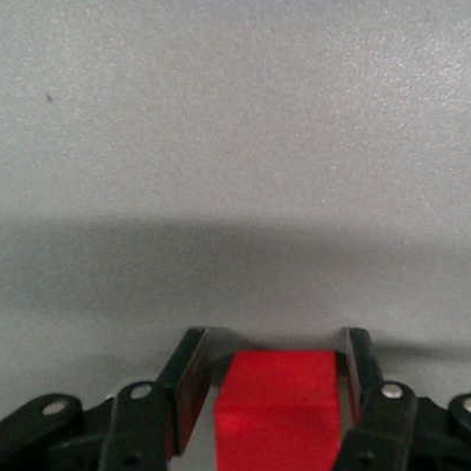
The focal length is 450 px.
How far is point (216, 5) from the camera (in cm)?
15.0
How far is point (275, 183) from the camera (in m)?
0.153
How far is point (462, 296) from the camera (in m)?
0.154
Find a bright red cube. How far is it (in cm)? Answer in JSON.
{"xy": [276, 407], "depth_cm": 12.0}
